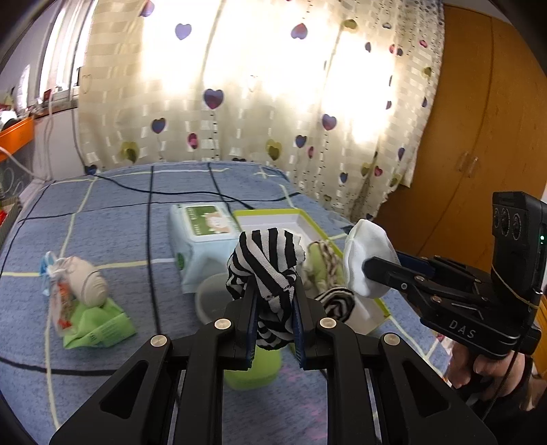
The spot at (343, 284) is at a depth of 11 inches.
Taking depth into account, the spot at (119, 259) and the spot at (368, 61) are 38 inches apart.
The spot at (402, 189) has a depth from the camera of 35 inches.
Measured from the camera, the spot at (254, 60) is 18 inches away.
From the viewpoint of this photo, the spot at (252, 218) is 16 inches away.
